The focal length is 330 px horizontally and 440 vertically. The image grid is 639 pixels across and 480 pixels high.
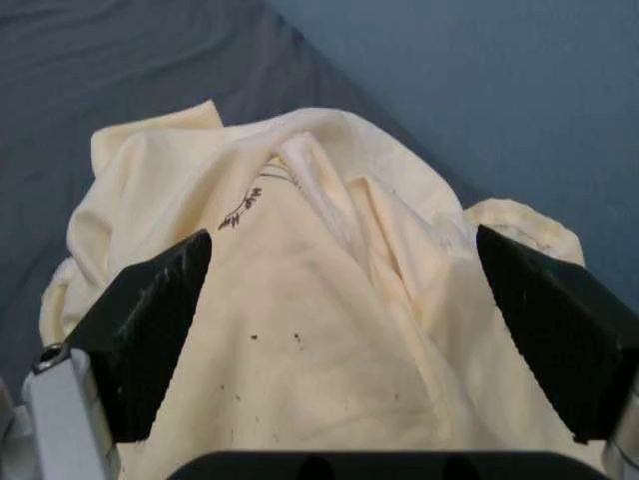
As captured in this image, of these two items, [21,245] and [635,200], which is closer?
[21,245]

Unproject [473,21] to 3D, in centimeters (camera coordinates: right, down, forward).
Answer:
(17.9, -18.9, 36.5)

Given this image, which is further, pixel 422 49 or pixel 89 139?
pixel 422 49

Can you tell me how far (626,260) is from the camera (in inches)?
13.31

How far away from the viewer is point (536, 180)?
373 mm

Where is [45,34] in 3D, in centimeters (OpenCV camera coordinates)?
(-28.2, -16.2, 33.3)

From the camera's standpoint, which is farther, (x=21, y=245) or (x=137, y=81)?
(x=137, y=81)

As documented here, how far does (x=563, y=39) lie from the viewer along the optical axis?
0.318 metres

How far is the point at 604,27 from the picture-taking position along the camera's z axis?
29.6 centimetres

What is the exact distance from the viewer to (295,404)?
14.6cm

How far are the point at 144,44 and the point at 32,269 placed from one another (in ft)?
0.734

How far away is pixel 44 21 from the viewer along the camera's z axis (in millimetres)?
342

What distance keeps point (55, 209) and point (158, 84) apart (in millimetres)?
138

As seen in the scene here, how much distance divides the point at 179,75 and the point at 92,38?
0.100m

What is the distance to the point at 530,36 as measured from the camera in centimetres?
33.5

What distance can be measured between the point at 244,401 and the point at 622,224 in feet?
1.317

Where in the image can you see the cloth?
[311,300]

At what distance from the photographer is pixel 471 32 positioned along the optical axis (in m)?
0.370
